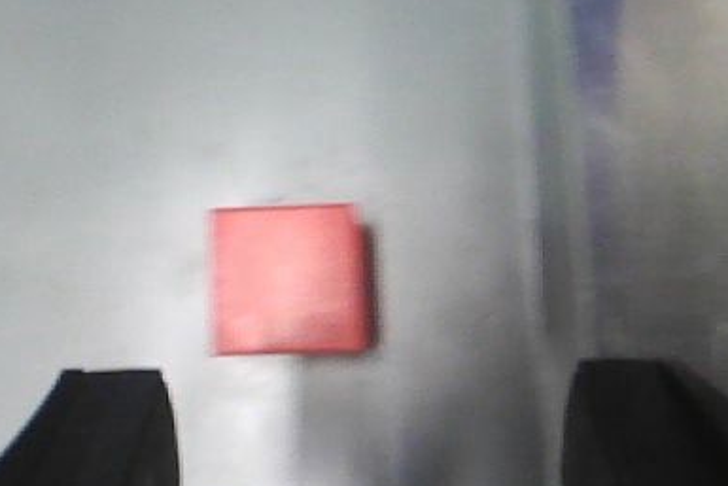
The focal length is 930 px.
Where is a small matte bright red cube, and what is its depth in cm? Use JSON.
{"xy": [288, 263], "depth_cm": 21.5}
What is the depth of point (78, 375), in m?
0.113
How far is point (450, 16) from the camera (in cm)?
25.6
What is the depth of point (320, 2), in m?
0.260
